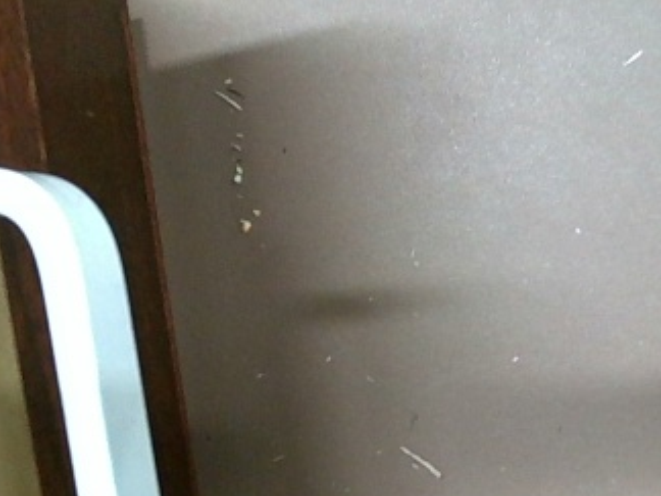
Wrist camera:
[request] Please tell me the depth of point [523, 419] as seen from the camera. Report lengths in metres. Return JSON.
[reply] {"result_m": 0.255}
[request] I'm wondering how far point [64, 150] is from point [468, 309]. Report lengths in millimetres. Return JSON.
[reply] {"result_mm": 136}
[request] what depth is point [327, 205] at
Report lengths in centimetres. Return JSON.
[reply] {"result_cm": 27.9}
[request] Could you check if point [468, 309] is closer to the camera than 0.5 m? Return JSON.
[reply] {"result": true}
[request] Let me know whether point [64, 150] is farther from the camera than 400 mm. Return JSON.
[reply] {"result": false}
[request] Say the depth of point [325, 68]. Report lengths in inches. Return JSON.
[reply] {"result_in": 10.9}
